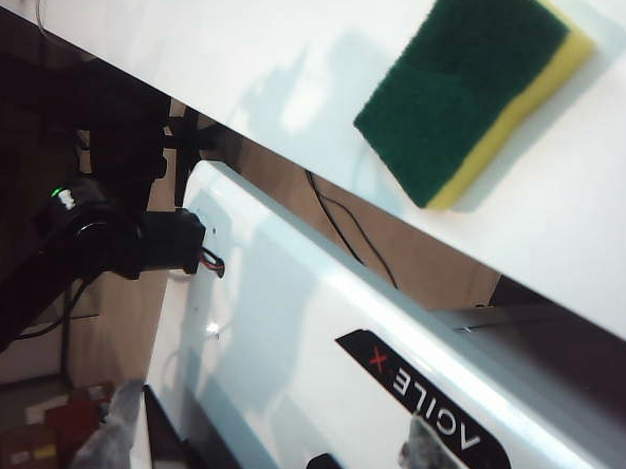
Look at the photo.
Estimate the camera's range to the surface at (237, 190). 45.0 centimetres
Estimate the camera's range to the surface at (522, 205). 23.5 centimetres
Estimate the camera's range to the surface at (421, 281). 124.5 centimetres
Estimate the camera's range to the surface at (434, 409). 28.0 centimetres
